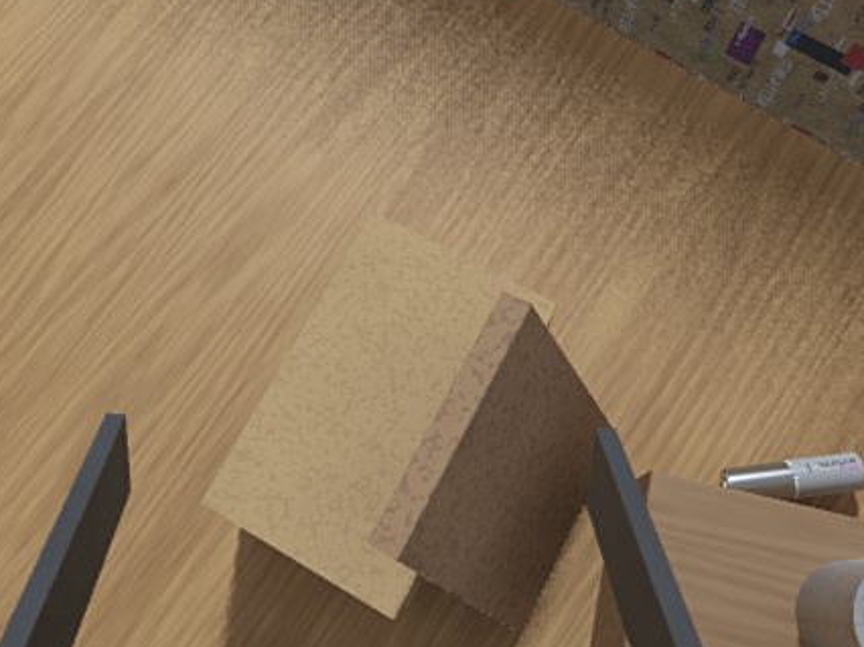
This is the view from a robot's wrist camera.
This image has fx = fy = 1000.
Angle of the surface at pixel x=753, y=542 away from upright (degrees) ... 90
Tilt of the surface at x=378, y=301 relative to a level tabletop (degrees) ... 0
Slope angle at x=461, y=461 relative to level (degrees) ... 66
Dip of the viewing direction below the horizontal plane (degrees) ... 75
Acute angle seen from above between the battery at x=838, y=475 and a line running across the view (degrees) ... 8
